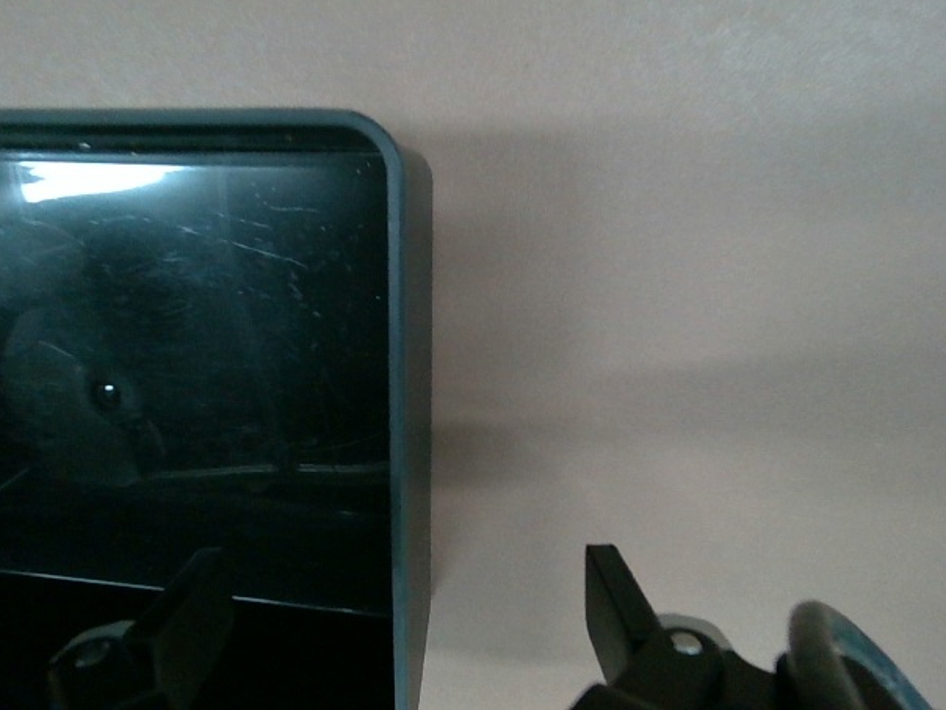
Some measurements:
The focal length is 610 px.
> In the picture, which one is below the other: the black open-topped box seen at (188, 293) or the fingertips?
The fingertips appear below the black open-topped box seen at (188, 293) in the picture.
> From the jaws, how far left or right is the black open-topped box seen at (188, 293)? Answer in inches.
The left/right displacement of the black open-topped box seen at (188, 293) relative to the tool tip is 4.1 inches to the left.
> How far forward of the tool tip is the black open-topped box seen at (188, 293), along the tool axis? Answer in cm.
The along-axis distance from the fingertips to the black open-topped box seen at (188, 293) works out to 11.3 centimetres.
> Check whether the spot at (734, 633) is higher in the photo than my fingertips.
No.
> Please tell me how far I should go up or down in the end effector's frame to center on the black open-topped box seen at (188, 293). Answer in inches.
The gripper's vertical error to the black open-topped box seen at (188, 293), expressed in its own frame, is 2.6 inches up.
